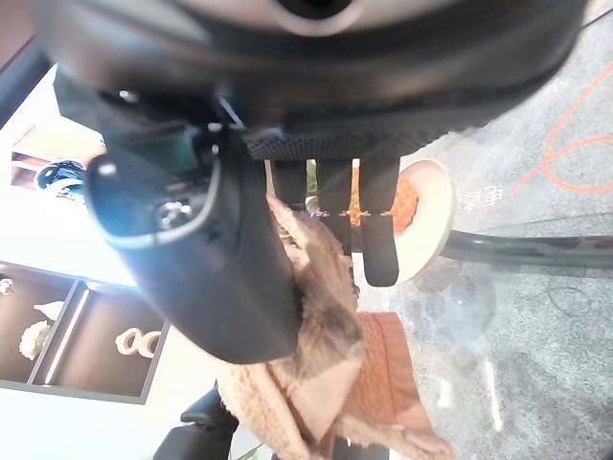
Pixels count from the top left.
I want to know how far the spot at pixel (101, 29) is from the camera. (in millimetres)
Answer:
approximately 39 millimetres
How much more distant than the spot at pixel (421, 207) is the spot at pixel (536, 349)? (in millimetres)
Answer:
approximately 110 millimetres
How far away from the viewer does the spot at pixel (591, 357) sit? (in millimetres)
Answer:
approximately 448 millimetres
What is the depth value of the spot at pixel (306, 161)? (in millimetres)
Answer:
approximately 106 millimetres
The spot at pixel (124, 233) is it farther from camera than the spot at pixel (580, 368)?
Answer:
no
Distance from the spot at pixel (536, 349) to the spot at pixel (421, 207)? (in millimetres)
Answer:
approximately 376 millimetres
